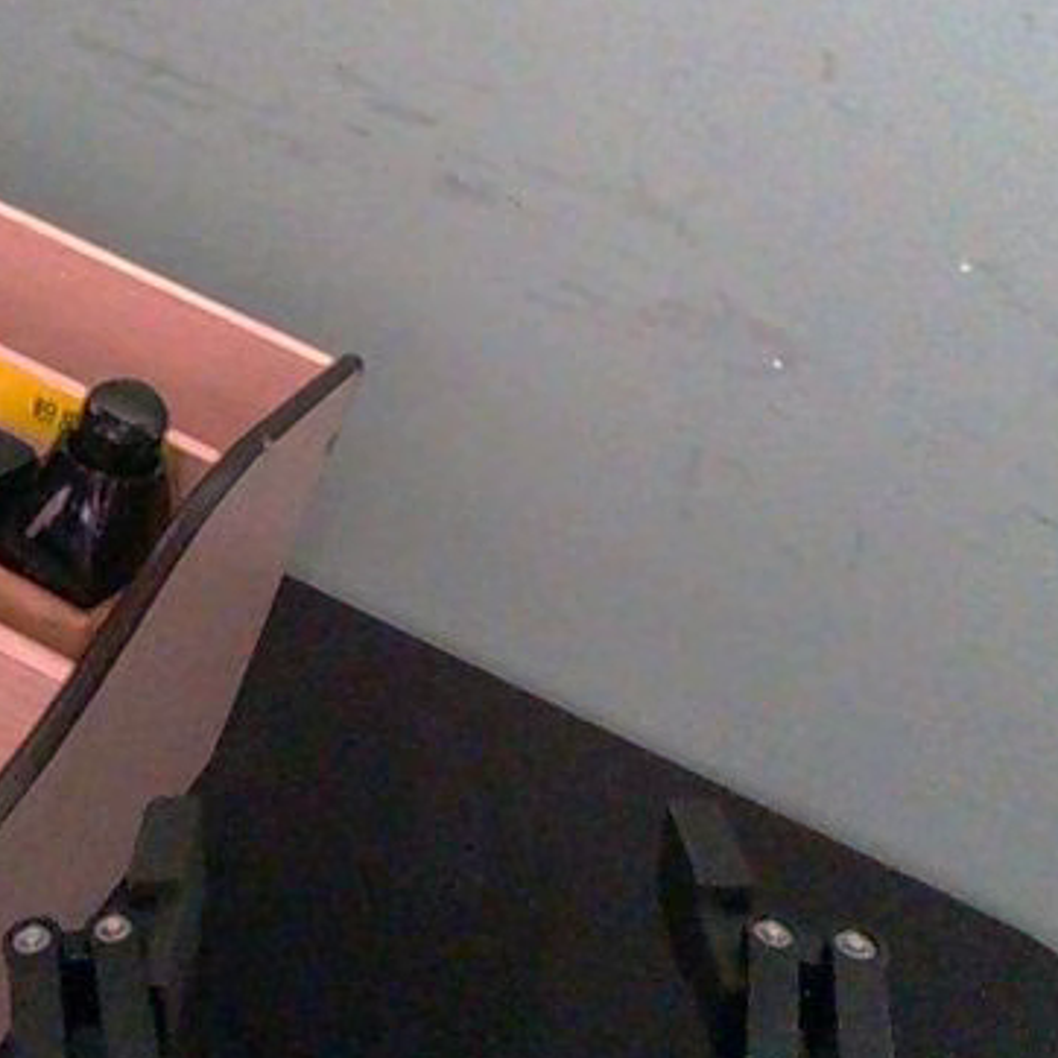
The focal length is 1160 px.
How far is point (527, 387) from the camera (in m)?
0.414
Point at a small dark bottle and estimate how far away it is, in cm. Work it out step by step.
Position in the image: (86, 524)
Endpoints: (41, 587), (162, 408)
Apparent size = √((162 − 41)² + (587 − 408)²) = 216 px
Physical size ≈ 4.1 cm
Distance = focal length × physical size / apparent size = 1160 × 4.1 / 216 = 22.0 cm
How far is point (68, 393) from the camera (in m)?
0.254
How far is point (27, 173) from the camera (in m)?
0.438
